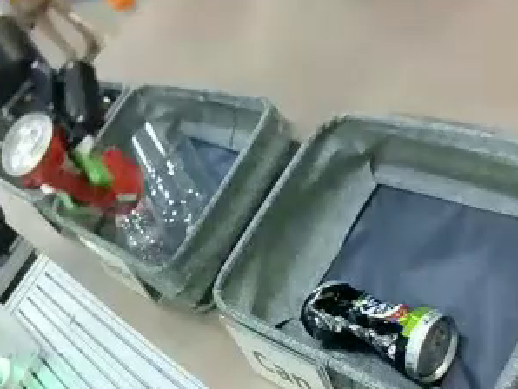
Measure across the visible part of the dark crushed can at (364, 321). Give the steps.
Physical size ≈ 13.1 cm
Endpoints: (307, 298), (454, 357)
Size in the image = √((454 - 307)² + (357 - 298)²) = 158 px
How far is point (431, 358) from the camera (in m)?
0.457
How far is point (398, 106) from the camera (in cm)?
65.9
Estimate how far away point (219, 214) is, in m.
0.626
